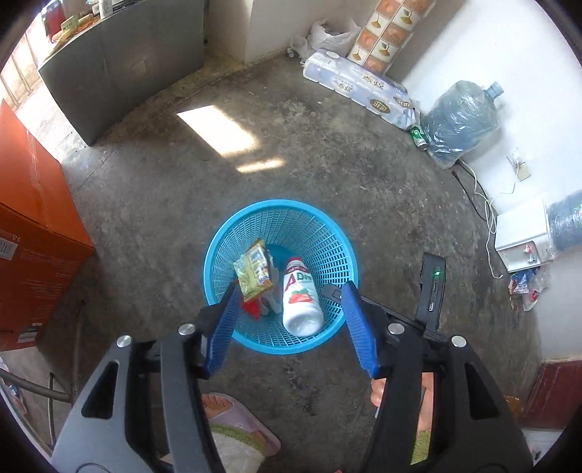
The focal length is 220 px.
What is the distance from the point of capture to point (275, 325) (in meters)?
0.43

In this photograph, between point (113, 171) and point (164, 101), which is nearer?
point (113, 171)

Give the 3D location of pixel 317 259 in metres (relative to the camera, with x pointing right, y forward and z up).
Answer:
(0.053, 0.475, -0.056)

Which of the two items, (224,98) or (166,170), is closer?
(166,170)

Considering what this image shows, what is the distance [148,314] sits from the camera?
0.45m

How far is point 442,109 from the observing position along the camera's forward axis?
675 millimetres

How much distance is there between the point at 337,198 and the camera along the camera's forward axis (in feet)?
2.13

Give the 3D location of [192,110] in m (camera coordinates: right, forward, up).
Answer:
(-0.332, 0.613, 0.409)

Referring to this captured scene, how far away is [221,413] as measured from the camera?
393 mm

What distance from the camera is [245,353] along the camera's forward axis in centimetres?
48.7

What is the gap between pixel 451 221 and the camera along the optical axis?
76.8cm

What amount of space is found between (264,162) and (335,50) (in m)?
0.67

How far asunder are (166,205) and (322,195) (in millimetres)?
437

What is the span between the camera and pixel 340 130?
2.380 ft

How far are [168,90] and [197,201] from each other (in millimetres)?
497

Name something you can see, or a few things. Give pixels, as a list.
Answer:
- yellow snack packet (252, 270)
- blue mesh trash basket (329, 230)
- white box (523, 236)
- orange cardboard box (33, 233)
- grey cabinet (123, 61)
- wrapped water jug (458, 123)

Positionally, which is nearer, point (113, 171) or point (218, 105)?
point (113, 171)

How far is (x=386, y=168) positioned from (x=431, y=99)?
1.880 feet
